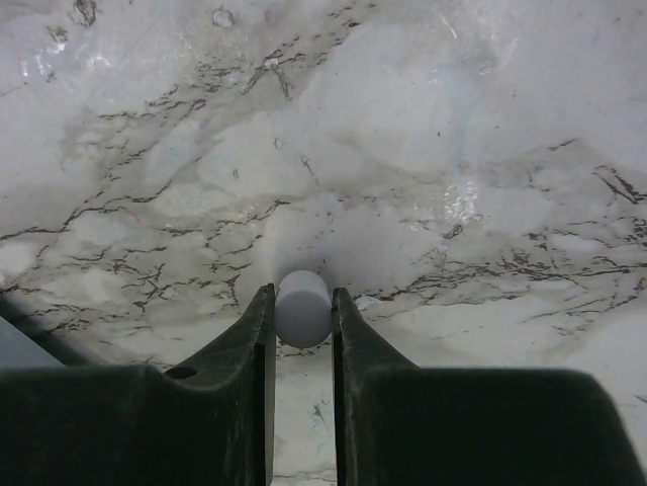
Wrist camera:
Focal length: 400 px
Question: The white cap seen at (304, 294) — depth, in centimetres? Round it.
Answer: 13

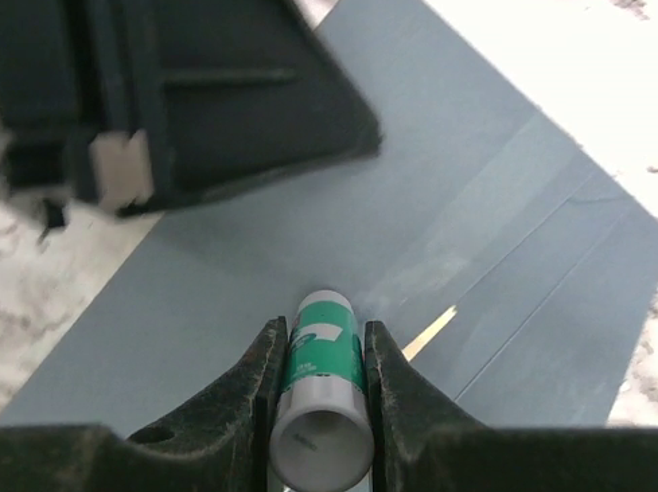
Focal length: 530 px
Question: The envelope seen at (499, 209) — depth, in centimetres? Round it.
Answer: 17

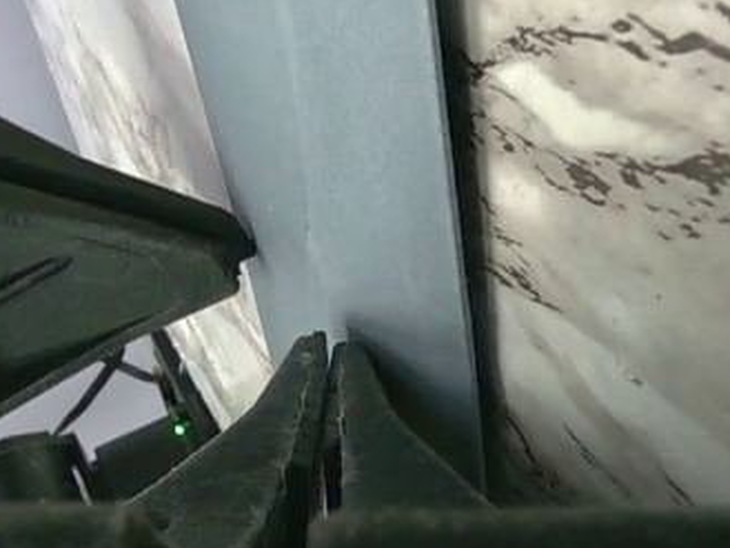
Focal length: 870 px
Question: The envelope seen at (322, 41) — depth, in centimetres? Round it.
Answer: 11

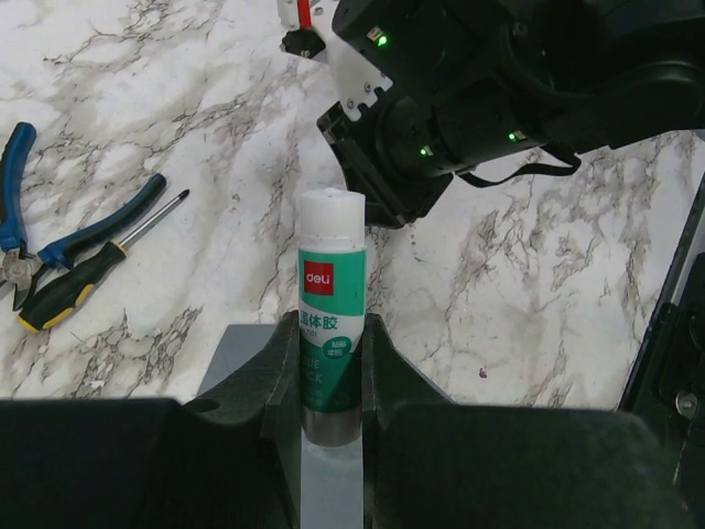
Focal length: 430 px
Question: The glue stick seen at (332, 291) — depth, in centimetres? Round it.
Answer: 12

